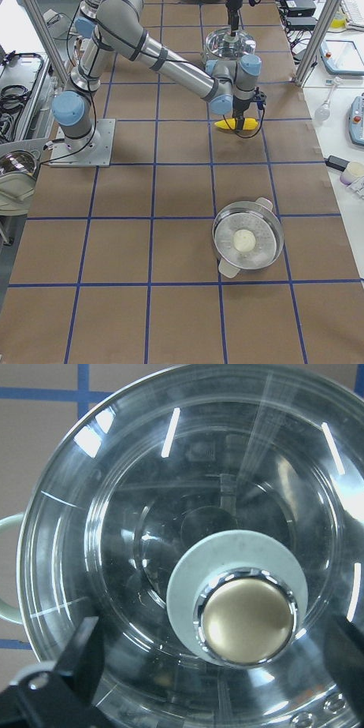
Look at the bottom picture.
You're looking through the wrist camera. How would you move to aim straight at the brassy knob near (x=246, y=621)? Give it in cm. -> You'd go 1.4 centimeters right and 0.5 centimeters up.
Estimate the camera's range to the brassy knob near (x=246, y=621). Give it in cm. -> Depth: 15.2 centimeters.
